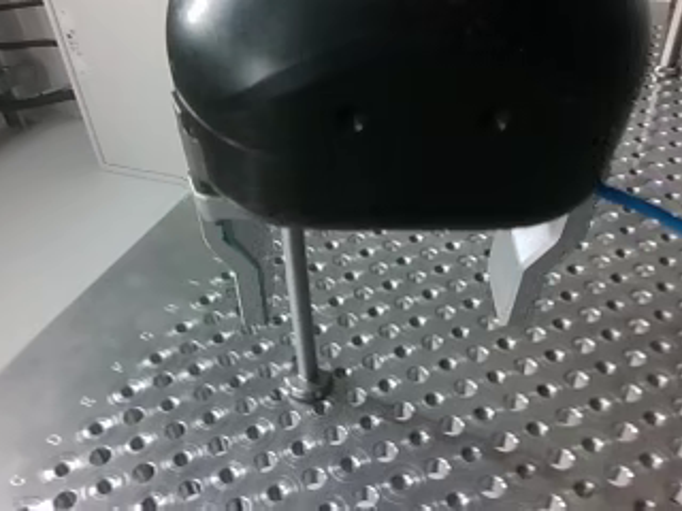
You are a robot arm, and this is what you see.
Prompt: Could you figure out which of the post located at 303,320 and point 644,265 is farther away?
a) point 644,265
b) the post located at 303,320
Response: a

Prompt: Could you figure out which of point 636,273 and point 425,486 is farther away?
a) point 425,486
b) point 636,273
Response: b

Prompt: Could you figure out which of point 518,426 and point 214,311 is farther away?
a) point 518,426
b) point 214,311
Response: b

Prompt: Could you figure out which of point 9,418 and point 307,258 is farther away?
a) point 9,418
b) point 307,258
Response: b

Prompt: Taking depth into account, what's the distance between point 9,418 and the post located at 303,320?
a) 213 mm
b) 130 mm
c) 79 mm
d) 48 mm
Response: b

